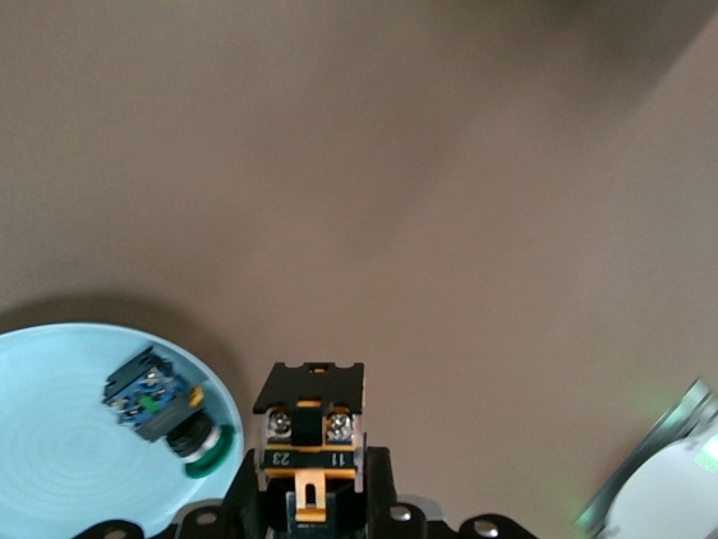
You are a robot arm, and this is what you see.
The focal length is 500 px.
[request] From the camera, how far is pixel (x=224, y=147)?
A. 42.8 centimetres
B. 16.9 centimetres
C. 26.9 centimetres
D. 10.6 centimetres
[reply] C
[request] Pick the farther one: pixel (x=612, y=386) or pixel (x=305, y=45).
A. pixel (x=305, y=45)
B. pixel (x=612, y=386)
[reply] B
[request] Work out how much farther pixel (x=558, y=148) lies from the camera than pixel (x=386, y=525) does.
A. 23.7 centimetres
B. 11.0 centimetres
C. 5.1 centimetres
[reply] A
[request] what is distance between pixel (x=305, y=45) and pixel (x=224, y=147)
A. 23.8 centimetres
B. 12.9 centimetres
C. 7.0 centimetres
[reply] C
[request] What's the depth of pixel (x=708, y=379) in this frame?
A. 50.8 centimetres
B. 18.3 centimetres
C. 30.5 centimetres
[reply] A
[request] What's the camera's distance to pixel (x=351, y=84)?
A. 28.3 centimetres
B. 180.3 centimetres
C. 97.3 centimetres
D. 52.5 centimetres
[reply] A
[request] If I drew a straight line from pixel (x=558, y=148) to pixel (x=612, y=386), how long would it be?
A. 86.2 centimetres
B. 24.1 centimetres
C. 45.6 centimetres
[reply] B
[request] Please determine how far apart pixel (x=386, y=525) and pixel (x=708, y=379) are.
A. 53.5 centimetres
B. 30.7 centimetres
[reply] A
